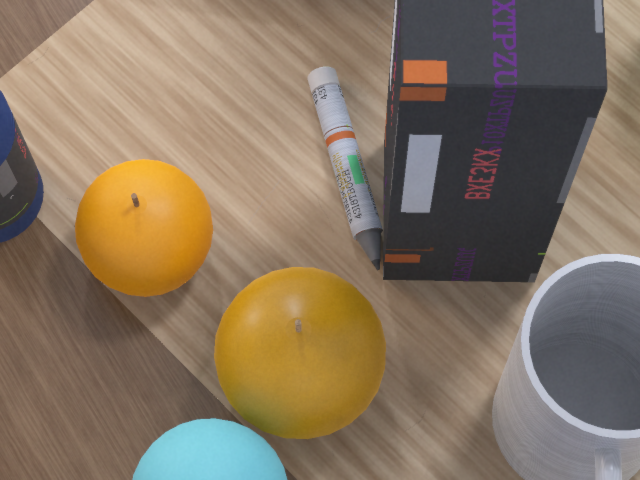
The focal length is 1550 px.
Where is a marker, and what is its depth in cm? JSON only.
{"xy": [346, 161], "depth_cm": 72.0}
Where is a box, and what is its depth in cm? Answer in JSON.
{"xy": [485, 132], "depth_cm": 55.8}
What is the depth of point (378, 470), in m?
0.68
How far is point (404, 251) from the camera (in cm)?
67.7
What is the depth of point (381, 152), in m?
0.74
